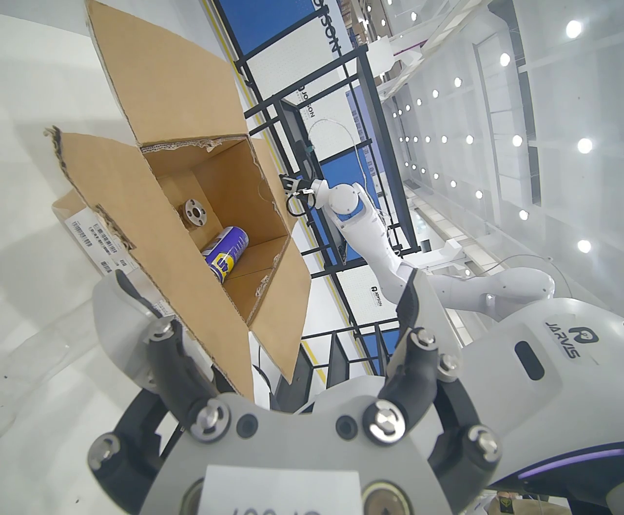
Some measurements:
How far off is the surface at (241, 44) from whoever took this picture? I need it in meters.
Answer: approx. 2.556 meters
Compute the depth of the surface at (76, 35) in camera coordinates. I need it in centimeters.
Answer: approx. 32.3 centimeters
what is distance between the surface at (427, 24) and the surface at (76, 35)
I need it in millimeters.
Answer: approx. 5216 millimeters
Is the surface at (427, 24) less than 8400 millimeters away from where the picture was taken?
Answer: yep
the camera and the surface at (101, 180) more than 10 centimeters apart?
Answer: yep
